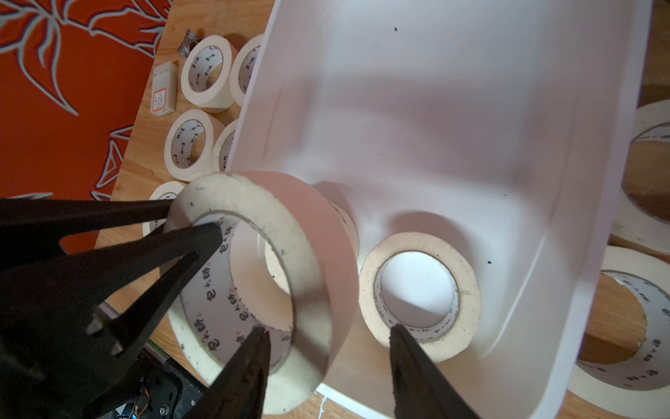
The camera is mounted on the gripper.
TCP correction for the white storage box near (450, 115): right: 5.7 inches, then up: 2.0 inches
distance camera to the white storage box: 11.1 inches
